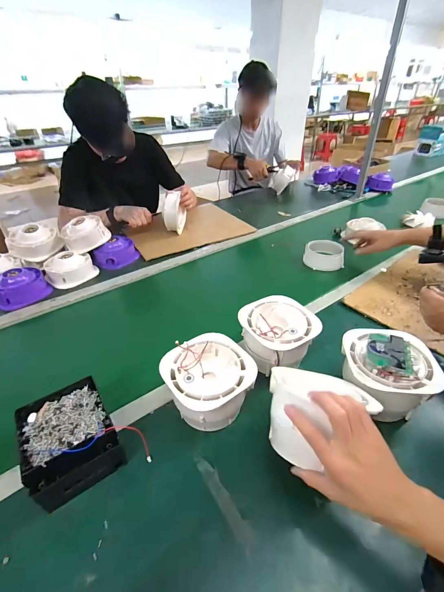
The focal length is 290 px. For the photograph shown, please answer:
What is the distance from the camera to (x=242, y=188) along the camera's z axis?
1.955 meters

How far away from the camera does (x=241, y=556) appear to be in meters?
0.362

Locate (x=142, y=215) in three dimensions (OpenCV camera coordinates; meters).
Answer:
(-0.289, -0.292, 1.061)

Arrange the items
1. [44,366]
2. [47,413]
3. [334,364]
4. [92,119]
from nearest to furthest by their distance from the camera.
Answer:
1. [47,413]
2. [334,364]
3. [44,366]
4. [92,119]

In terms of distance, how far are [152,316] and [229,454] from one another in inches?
28.39

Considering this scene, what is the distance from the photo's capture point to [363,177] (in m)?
1.424

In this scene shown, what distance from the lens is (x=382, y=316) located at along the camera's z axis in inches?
27.79

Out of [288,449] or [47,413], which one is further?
[47,413]

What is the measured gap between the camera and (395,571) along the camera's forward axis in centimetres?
35.6

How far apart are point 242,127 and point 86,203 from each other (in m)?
1.013

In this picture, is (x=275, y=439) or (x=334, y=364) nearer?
(x=275, y=439)

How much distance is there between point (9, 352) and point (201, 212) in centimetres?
86.2

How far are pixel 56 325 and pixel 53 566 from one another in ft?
1.987

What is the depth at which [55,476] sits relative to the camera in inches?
15.68

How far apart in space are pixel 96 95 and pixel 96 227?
46.5 cm

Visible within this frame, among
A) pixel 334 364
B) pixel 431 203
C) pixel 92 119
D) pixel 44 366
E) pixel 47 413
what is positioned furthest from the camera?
pixel 431 203

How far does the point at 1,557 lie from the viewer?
1.201 ft

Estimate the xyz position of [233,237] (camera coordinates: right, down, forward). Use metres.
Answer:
(0.044, -0.225, 1.111)

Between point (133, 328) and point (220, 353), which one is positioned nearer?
point (220, 353)

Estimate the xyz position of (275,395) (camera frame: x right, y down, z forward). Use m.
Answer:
(0.079, 0.146, 0.428)

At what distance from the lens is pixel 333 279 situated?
1.049 m

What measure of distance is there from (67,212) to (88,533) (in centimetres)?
105.9

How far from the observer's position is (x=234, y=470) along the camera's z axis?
50.2 cm
